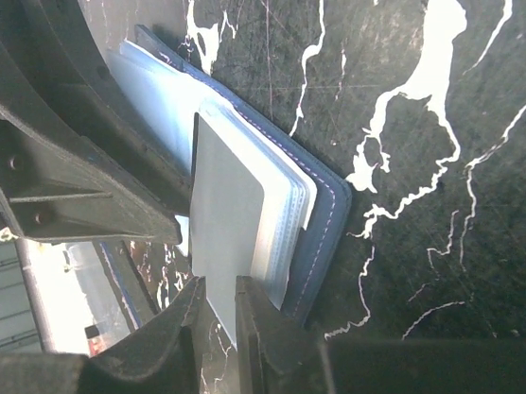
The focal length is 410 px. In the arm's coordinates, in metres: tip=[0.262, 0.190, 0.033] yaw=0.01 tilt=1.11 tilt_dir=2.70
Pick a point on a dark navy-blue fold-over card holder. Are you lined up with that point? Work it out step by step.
Dark navy-blue fold-over card holder: pixel (325, 228)
Where the gripper would land if lowered vertically: (274, 266)
Offset right in the picture: about 0.031 m
Offset up in the picture: about 0.032 m
Picture right, in the arm's axes = (cos(yaw), sin(yaw)) = (cos(0.01), sin(0.01)) = (1.000, 0.010)
Picture up, in the arm's axes = (-sin(yaw), cos(yaw)) = (-0.010, 1.000)
Move = offset right * picture right + offset up * picture up = 0.031 * (1.000, 0.010) + 0.032 * (-0.010, 1.000) = (0.031, 0.032) m
Target = tip + move = (0.262, 0.190) + (0.031, 0.032) = (0.293, 0.222) m
Length of the move = sqrt(0.031^2 + 0.032^2) = 0.045 m
Lined up (within 0.02 m)? 0.045 >= 0.02, so no
